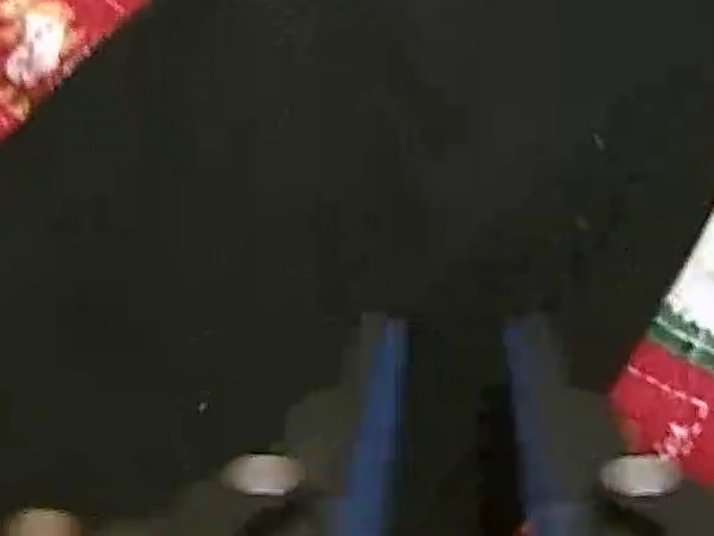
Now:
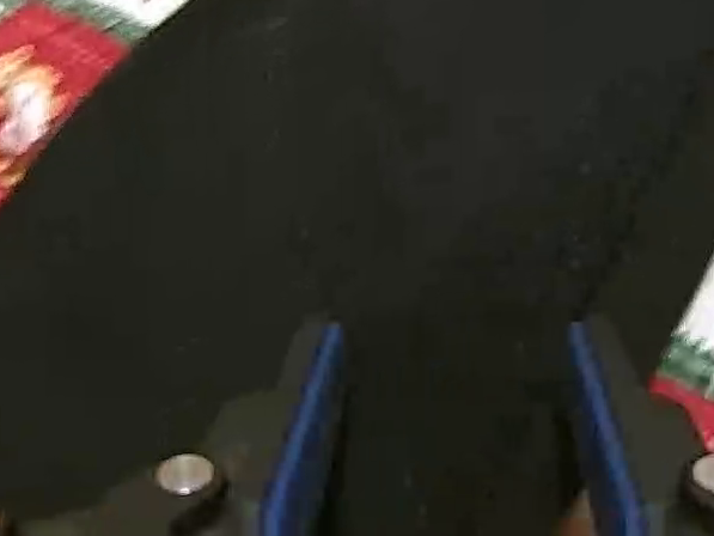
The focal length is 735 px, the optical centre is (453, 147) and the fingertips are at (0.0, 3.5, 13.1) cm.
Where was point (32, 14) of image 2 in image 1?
out of view
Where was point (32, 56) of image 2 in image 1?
out of view
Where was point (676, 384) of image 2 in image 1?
[662, 349]
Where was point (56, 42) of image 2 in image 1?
out of view
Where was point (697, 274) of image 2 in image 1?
[683, 253]
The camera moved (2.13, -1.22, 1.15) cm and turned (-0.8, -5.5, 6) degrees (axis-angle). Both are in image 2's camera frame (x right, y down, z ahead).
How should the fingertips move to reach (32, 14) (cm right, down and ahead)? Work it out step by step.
Match in image 1: out of view, so can't triangulate
Depth by eye ≈ 24.2 cm
Right of the camera ≈ -15.9 cm
Down from the camera ≈ -5.0 cm
Offset = (right, down, depth) - fingertips = (-15.9, -5.0, 24.2) - (0.0, 3.5, 13.1) = (-15.9, -8.5, 11.1) cm
Would the fingertips close on that exact spot? no
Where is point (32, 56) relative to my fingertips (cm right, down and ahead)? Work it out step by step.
Match in image 1: out of view, so can't triangulate
Depth by eye ≈ 22.4 cm
Right of the camera ≈ -14.6 cm
Down from the camera ≈ -3.2 cm
Offset = (right, down, depth) - fingertips = (-14.6, -3.2, 22.4) - (0.0, 3.5, 13.1) = (-14.6, -6.7, 9.3) cm
Would the fingertips close on that exact spot? no
